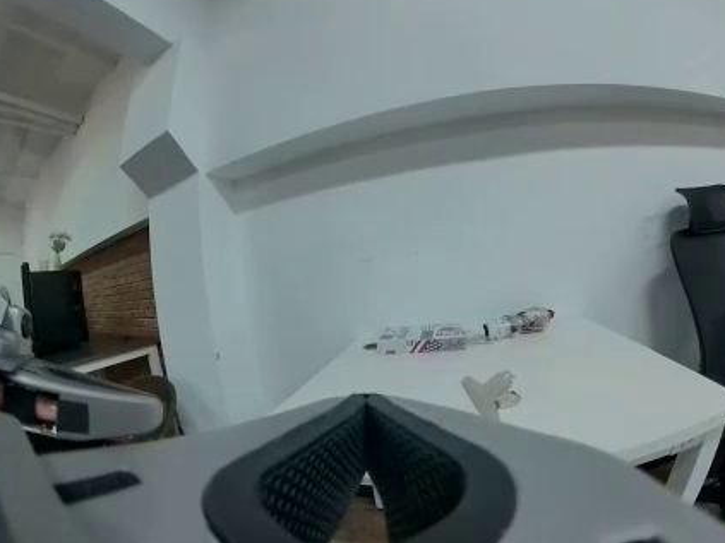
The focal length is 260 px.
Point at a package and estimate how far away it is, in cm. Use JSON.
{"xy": [400, 338], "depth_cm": 76.5}
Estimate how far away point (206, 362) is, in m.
0.92
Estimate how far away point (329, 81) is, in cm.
76.7
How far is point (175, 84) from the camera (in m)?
0.79
